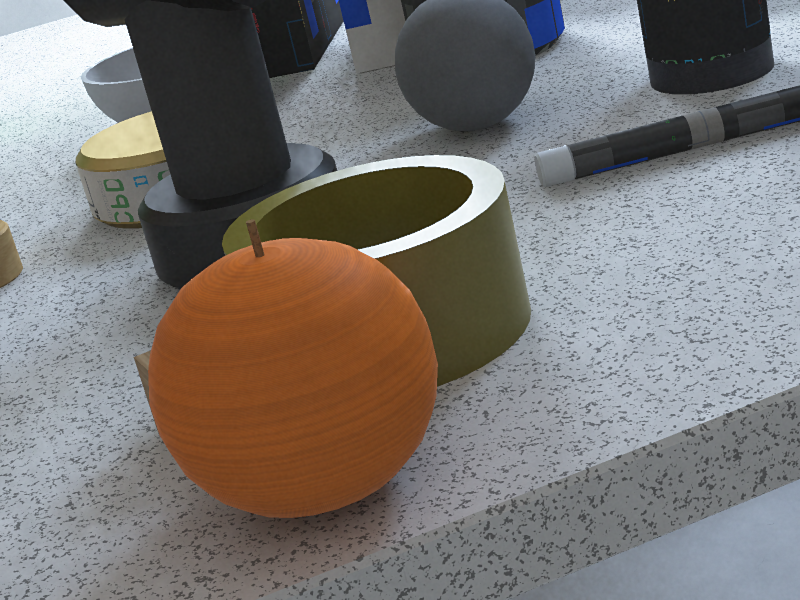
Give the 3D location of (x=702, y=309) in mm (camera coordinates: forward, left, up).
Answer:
(486, -98, -3)

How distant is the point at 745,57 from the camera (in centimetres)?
68.7

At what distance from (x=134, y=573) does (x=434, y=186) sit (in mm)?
185

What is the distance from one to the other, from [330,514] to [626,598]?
1.193 meters

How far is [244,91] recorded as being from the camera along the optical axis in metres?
0.583

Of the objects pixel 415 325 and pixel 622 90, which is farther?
pixel 622 90

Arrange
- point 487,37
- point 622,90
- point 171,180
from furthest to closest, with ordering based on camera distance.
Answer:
1. point 622,90
2. point 487,37
3. point 171,180

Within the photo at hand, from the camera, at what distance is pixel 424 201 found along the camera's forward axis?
53.6 centimetres

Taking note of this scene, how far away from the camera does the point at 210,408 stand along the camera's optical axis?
385 mm

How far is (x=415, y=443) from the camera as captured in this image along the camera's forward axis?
1.338ft

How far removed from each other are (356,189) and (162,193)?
11.2 cm

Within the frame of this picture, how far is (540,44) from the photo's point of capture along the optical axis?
811 mm

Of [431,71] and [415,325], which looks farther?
[431,71]

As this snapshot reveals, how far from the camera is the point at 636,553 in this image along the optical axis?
5.339 feet

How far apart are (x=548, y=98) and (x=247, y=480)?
0.396m

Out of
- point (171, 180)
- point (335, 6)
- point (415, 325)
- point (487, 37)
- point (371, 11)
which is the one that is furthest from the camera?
point (335, 6)

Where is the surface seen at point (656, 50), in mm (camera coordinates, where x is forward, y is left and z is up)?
(699, -120, 116)

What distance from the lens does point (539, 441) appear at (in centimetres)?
43.1

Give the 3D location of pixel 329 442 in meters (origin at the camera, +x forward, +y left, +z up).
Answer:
(0.384, 0.018, -0.037)

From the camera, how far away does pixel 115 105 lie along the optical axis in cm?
81.4

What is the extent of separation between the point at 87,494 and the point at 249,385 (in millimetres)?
109

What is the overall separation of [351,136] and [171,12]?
0.203 metres

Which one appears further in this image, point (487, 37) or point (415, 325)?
point (487, 37)
